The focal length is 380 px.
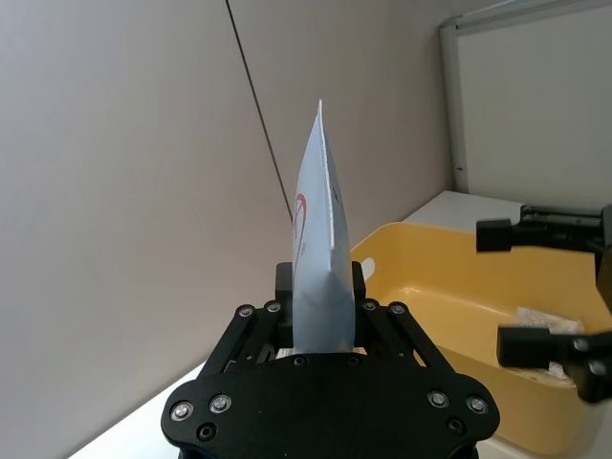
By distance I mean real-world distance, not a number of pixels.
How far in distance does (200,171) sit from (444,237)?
35.0 cm

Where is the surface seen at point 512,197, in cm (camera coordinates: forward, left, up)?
(81.5, -45.2, 7.2)

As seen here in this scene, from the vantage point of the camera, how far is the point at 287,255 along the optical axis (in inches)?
25.93

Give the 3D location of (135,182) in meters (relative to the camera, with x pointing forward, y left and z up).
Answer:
(0.452, 0.205, 0.058)

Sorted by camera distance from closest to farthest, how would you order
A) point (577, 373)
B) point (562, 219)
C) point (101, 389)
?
point (577, 373) → point (562, 219) → point (101, 389)

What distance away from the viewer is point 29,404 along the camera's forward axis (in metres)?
0.425

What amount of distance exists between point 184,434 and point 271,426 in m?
0.025

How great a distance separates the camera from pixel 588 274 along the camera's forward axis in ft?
1.378

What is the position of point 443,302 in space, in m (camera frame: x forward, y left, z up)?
(0.563, -0.207, -0.108)

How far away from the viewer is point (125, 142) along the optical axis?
0.433m

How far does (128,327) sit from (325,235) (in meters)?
0.440

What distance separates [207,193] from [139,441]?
33.0cm

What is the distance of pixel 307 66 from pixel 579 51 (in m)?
0.438

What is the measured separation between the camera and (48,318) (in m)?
0.419

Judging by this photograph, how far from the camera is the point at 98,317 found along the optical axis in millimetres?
457

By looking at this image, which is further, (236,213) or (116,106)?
(236,213)

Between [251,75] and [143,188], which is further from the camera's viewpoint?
[251,75]

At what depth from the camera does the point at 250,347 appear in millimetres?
144

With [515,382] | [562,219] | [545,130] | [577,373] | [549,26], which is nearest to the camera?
[577,373]

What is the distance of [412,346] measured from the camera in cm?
14.2

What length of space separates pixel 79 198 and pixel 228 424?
391 mm

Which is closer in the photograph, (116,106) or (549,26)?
(116,106)

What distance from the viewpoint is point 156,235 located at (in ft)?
1.597
